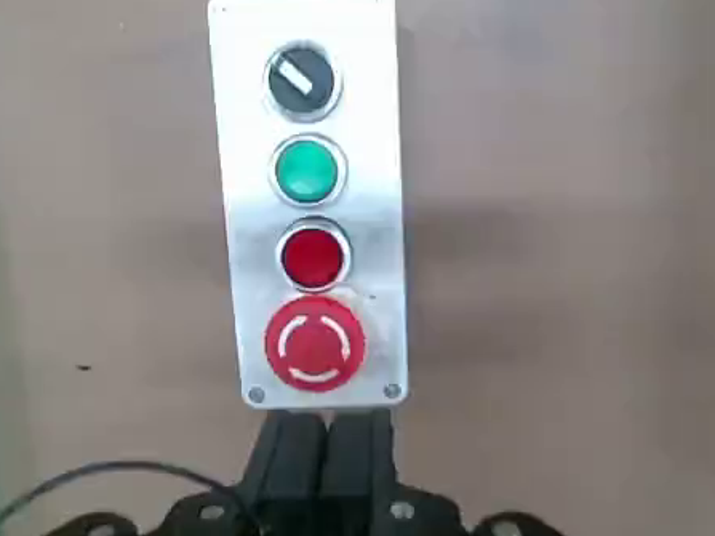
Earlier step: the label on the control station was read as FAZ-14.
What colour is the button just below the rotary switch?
The button just below the rotary switch is green.
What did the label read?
It read FAZ-14.
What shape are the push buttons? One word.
Round
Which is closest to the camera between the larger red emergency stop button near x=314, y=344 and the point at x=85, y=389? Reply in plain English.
The larger red emergency stop button near x=314, y=344, by the look of it.
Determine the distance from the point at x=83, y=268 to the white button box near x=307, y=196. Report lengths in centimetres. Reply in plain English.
About 15.6 cm.
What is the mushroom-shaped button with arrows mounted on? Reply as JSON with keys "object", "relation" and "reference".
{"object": "mushroom-shaped button", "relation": "on", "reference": "control panel"}
